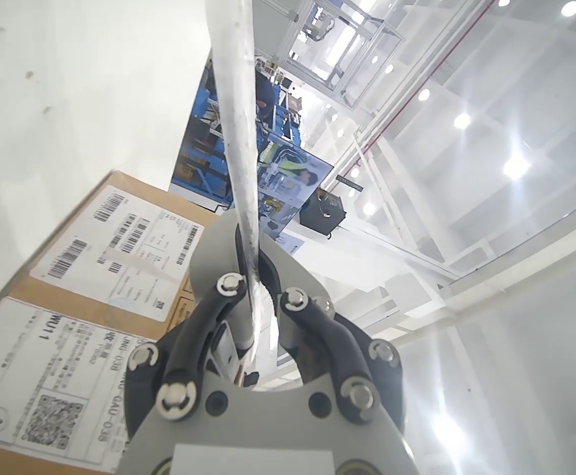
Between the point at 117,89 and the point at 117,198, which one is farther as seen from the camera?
the point at 117,198

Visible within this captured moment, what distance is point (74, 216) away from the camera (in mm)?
176

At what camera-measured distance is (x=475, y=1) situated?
10.995 ft

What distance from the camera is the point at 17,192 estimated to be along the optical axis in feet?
0.355

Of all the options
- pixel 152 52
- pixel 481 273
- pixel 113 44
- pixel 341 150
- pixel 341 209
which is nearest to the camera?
pixel 113 44

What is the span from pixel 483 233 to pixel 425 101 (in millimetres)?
2569

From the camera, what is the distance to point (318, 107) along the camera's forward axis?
5502mm

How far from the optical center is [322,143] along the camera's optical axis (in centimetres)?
564.0

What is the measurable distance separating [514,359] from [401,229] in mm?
2385

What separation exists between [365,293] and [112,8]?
5.263m

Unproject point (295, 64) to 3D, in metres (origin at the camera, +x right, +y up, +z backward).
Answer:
(0.136, 2.938, -4.004)

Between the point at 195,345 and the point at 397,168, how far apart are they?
5.152 meters

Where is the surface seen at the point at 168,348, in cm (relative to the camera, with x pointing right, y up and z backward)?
(-3.7, -3.4, -7.2)

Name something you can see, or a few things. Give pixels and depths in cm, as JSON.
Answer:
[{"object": "tape", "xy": [236, 87], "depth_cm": 6.2}]

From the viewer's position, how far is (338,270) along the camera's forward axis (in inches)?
194.14

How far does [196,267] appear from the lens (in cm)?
9.9

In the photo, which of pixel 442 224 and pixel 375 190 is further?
pixel 375 190

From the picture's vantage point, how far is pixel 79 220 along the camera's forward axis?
0.176 meters
